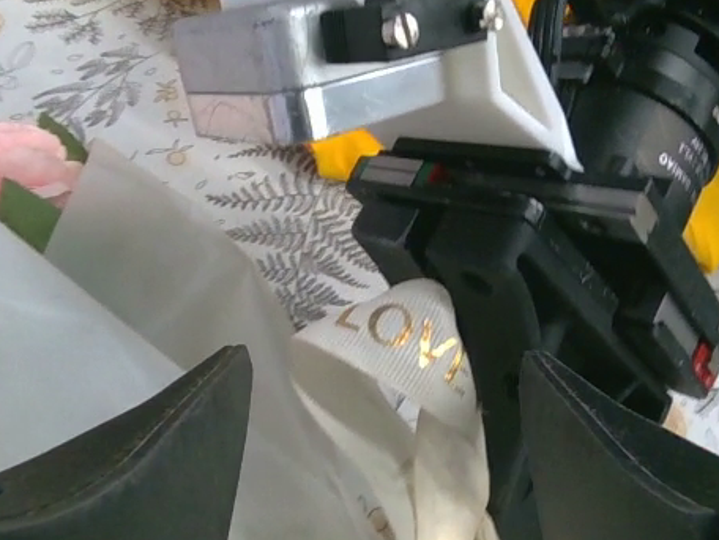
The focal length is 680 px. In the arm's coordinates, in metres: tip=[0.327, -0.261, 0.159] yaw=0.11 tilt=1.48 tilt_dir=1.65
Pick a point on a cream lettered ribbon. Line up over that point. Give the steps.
Cream lettered ribbon: pixel (379, 352)
Where the gripper would land: (389, 362)
Gap right in the picture ~ -0.004 m
Gap up in the picture ~ -0.002 m
Picture right, in the arm's axes = (cos(yaw), sin(yaw)) = (cos(0.11), sin(0.11)) = (0.994, 0.110)
Picture up, in the arm's axes = (-sin(yaw), cos(yaw)) = (-0.110, 0.994)
Move = gap right * picture right + gap up * picture up = -0.004 * (0.994, 0.110) + (-0.002) * (-0.110, 0.994) = (-0.004, -0.002) m
Goal = tip + move = (0.327, -0.261) + (-0.004, -0.002) = (0.323, -0.263) m
Distance to move = sqrt((-0.004)**2 + (-0.002)**2) = 0.004 m
Lined up before moving (within 0.02 m)? 0.004 < 0.02, so yes
